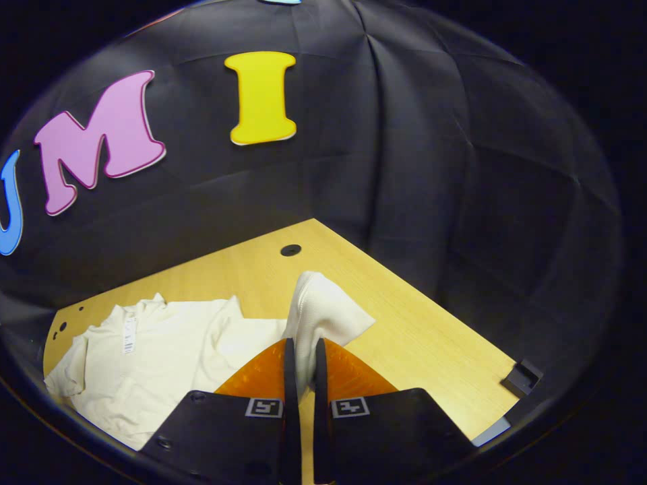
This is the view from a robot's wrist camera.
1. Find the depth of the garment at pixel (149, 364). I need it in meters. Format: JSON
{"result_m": 0.221}
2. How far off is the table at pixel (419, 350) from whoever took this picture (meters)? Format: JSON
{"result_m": 0.253}
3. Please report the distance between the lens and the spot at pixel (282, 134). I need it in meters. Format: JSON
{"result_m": 0.491}
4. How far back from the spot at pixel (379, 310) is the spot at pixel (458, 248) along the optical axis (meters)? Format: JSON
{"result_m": 0.233}
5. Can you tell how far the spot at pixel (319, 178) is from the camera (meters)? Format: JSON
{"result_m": 0.645}
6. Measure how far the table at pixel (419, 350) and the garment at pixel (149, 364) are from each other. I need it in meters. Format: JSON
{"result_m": 0.443}
